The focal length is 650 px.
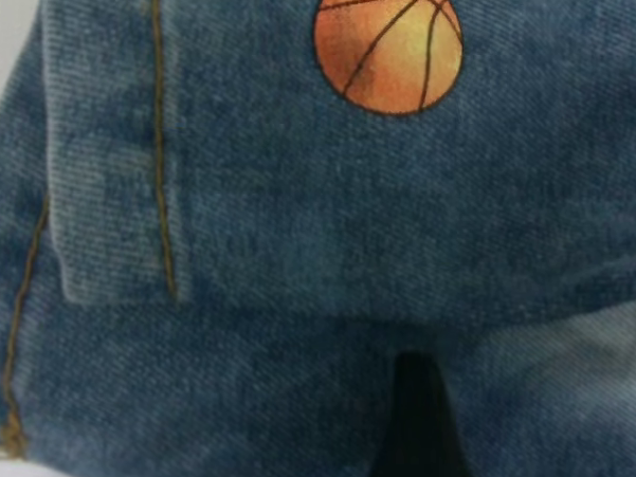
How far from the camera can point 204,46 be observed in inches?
4.68

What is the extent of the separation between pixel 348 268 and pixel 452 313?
2.2 centimetres

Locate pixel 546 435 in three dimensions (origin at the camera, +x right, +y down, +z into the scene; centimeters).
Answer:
(4.3, 3.7, 12.2)

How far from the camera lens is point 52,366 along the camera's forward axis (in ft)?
0.374

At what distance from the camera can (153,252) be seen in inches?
4.51

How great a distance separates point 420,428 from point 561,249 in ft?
0.168

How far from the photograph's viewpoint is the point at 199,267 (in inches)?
4.55

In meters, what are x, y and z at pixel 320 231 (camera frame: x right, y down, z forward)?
(0.000, -0.001, 0.121)

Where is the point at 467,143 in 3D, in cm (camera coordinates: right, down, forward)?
(2.9, -1.8, 12.5)

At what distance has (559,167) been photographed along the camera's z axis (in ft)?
0.419

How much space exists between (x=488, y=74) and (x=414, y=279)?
43mm

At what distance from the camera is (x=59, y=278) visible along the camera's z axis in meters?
0.116

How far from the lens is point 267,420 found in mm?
114

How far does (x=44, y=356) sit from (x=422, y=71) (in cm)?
8.6

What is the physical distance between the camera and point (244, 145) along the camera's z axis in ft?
0.391

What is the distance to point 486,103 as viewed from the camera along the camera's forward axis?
126mm

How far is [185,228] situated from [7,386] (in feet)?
0.135
